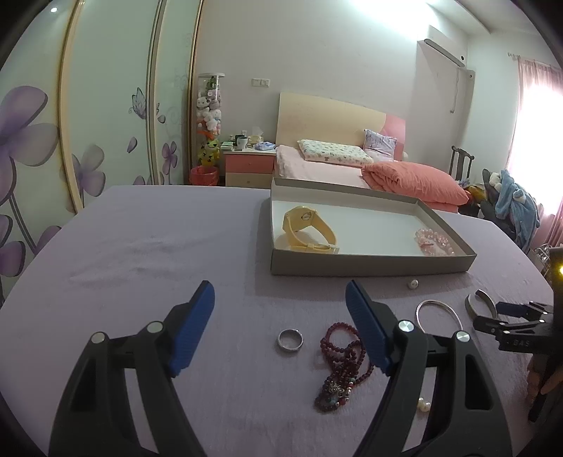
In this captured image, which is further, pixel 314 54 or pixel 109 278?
pixel 314 54

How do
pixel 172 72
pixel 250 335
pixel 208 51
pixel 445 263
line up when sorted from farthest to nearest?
pixel 208 51
pixel 172 72
pixel 445 263
pixel 250 335

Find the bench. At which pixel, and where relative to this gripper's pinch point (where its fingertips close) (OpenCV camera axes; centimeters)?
(158, 246), offset (-15.4, -1.3, 11.1)

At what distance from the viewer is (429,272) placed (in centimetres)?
24.3

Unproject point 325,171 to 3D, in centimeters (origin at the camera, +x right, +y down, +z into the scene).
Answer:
(33.5, -43.7, 155.9)

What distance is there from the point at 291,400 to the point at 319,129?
2221 mm

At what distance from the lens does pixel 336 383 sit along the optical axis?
128 millimetres

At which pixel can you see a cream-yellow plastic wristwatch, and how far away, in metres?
(308, 229), 0.312 metres

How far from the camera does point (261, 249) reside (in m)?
0.26

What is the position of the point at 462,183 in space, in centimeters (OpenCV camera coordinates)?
(212.1, -53.7, 181.8)

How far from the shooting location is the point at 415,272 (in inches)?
9.43

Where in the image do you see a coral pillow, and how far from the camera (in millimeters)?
[415, 181], 1105 millimeters

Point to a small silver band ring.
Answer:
[290, 340]

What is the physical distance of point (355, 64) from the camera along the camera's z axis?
1676 mm

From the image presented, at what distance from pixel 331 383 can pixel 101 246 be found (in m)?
0.31

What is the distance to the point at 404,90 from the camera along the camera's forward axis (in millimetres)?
1818

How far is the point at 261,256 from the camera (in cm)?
25.2

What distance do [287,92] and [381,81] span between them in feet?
3.52

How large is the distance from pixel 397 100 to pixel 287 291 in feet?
8.64

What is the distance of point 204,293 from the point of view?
9.8 centimetres
